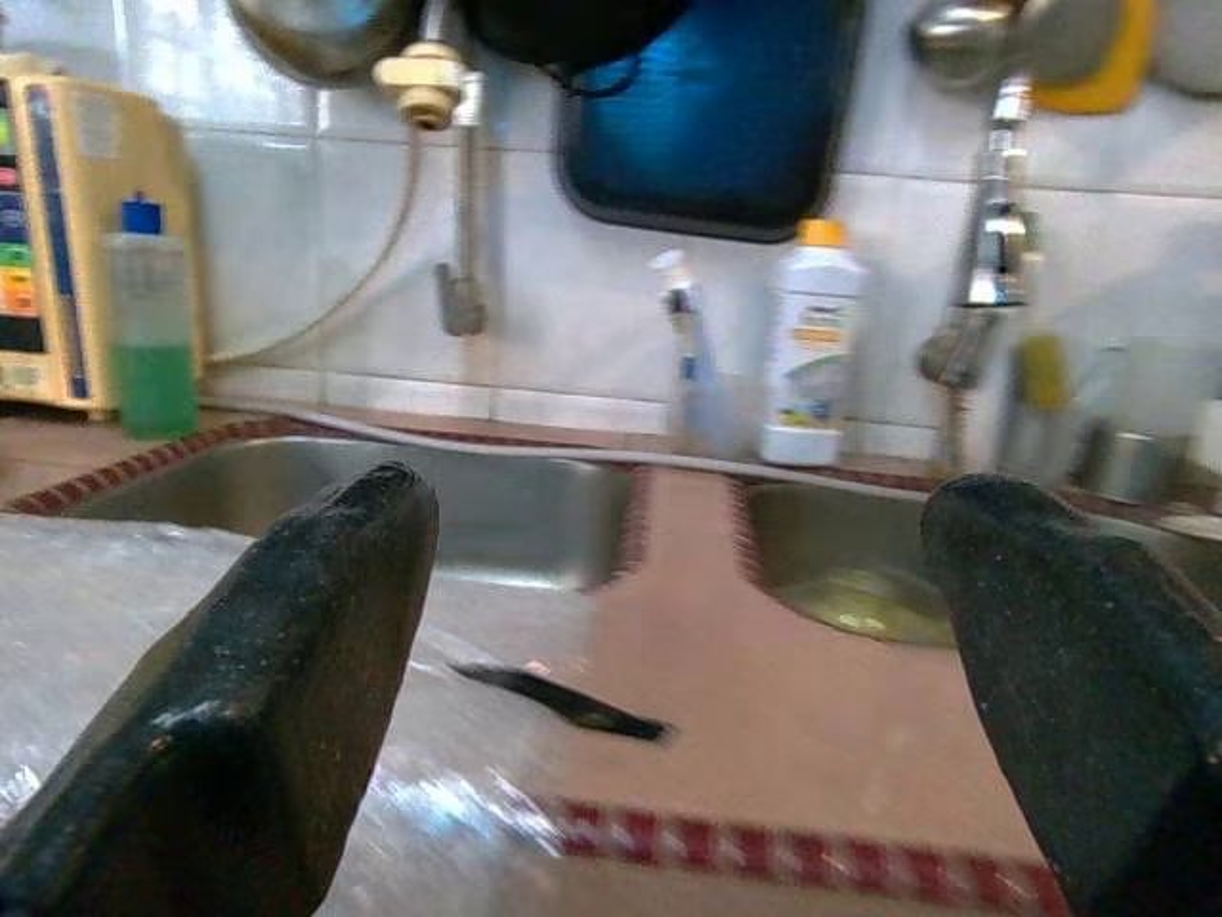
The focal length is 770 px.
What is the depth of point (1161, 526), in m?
0.650
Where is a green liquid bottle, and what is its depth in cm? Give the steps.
Pixel: (149, 304)
Opposite edges: (147, 201), (156, 437)
Span in the image = √((156 − 147)² + (437 − 201)²) = 236 px
True span ≈ 19.6 cm
Distance from the camera = focal length × true span ÷ span in the image = 770 × 19.6 ÷ 236 = 63.9 cm
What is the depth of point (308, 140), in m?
0.762
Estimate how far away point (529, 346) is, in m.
0.791
